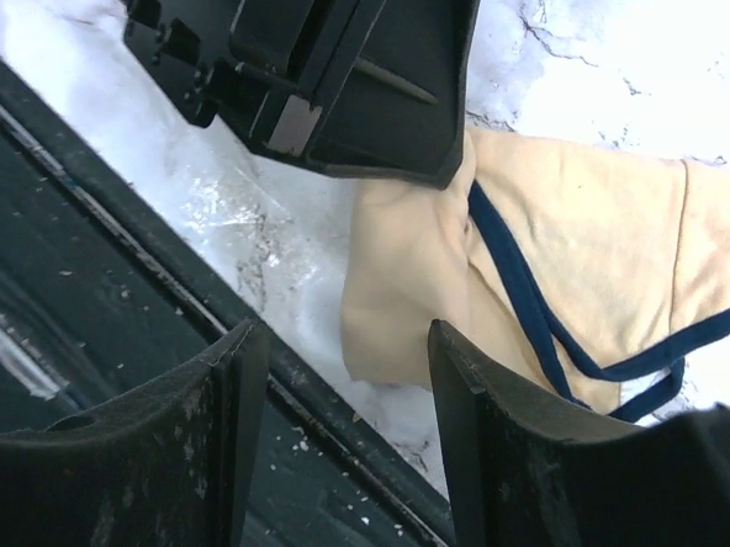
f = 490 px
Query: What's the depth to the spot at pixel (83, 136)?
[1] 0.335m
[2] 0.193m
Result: [2] 0.193m
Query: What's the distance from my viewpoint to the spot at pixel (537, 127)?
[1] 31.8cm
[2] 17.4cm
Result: [2] 17.4cm
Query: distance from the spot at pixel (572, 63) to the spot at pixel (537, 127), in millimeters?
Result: 25mm
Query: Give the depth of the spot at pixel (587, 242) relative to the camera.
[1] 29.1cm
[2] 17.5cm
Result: [2] 17.5cm
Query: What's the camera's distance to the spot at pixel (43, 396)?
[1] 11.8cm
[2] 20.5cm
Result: [2] 20.5cm
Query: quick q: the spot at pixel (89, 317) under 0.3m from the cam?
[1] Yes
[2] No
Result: [1] Yes
